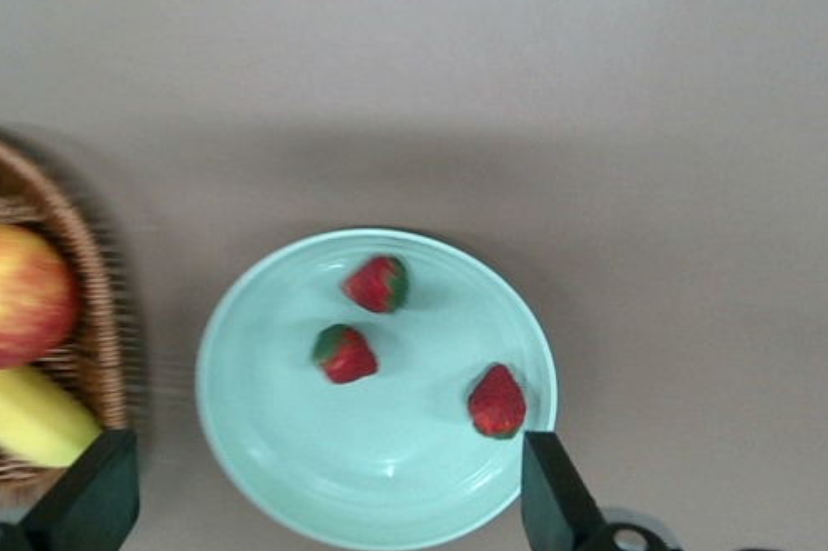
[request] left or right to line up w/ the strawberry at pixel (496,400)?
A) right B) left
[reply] A
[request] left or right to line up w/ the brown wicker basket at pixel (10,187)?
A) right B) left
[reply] B
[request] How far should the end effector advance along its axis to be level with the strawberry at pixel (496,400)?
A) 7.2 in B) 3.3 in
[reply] A
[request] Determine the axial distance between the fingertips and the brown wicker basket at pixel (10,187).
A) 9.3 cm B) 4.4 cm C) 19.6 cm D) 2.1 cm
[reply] C
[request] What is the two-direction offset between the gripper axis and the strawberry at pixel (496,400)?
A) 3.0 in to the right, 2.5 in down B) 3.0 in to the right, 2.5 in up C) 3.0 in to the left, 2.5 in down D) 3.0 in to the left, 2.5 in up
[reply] A
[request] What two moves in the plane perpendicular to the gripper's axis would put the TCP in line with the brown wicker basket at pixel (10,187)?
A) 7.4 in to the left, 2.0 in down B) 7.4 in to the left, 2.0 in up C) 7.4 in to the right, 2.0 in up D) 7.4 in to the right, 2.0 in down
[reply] B
